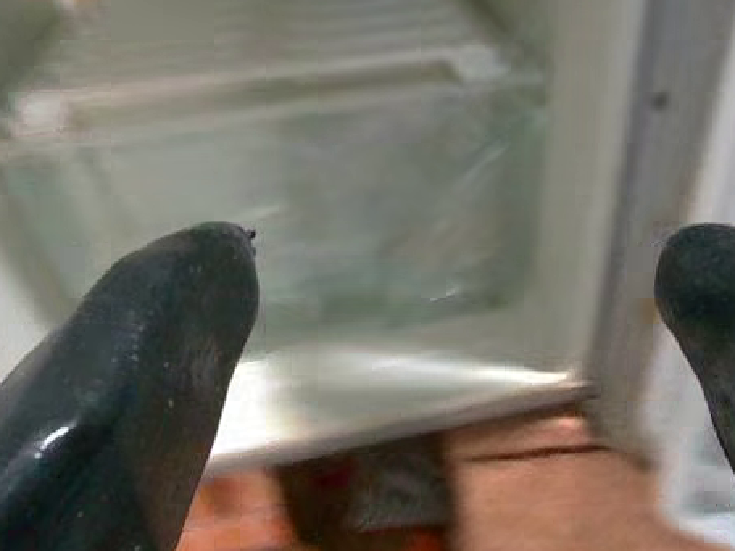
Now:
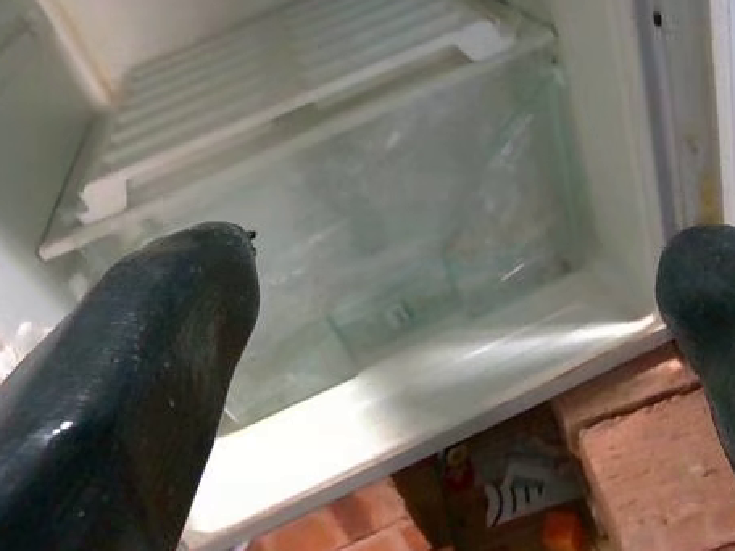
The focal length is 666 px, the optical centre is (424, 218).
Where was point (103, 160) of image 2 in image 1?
[52, 71]
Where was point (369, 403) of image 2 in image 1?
[271, 388]
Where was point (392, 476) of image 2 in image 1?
[276, 466]
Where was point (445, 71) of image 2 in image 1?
[433, 82]
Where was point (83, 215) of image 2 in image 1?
[13, 124]
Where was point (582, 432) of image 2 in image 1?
[468, 466]
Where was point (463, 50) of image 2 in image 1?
[456, 66]
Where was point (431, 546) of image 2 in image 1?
[296, 539]
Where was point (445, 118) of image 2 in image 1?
[420, 128]
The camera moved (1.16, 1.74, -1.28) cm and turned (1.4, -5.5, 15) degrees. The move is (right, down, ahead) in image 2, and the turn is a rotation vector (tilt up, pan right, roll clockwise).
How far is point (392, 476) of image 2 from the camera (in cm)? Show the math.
Match in image 1: (276, 466)
Lens distortion: small
Corrected for the turn = (276, 466) rotated by (-1.4, 5.5, -15) degrees = (411, 503)
Disparity in y = 503 - 476 = 27 px
Pixels from centre = 503 - 218 = 285 px
Depth = (focal length * move down - pixels from centre * move ahead) / disparity = (666 * 1.74 - 285 * (-1.28)) / 27 = (1158.84 - (-364.8)) / 27 = 1523.64 / 27 = 56.4 cm
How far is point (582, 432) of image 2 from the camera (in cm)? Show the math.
Match in image 1: (468, 466)
Lens distortion: small
Corrected for the turn = (468, 466) rotated by (-1.4, 5.5, -15) degrees = (600, 460)
Disparity in y = 460 - 432 = 28 px
Pixels from centre = 460 - 218 = 242 px
Depth = (focal length * move down - pixels from centre * move ahead) / disparity = (666 * 1.74 - 242 * (-1.28)) / 28 = (1158.84 - (-309.76)) / 28 = 1468.6 / 28 = 52.4 cm
